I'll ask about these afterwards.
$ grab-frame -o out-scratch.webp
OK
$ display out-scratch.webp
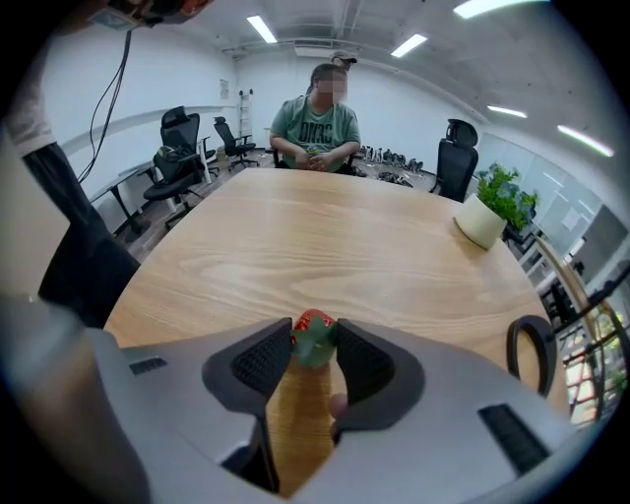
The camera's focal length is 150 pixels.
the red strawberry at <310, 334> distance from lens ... 10.2 cm.
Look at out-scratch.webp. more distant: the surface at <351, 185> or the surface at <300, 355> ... The surface at <351, 185>.
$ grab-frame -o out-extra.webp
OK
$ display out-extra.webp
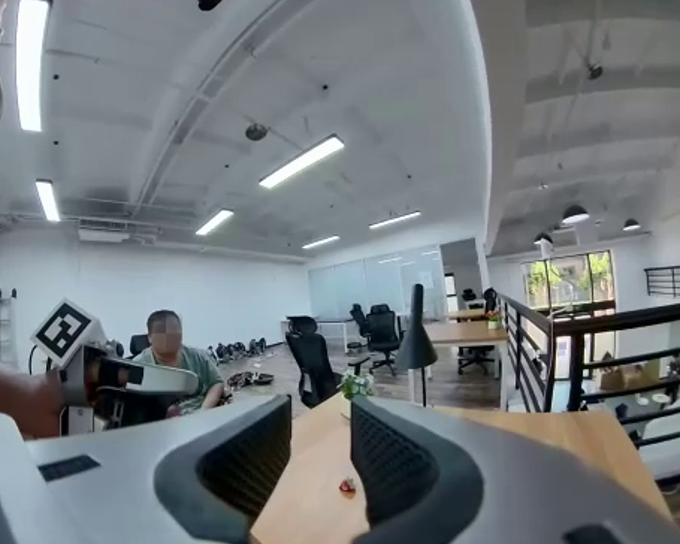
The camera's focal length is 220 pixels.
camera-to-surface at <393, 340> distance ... 348.8 cm.
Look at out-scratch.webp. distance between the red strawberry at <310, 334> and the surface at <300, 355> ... 2.0 cm.
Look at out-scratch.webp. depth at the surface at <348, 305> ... 13.3 cm.
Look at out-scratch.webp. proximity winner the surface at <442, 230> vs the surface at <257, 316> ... The surface at <257, 316>.
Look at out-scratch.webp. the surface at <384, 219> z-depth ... 24.6 cm.
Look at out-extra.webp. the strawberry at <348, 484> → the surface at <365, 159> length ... 413.8 cm.
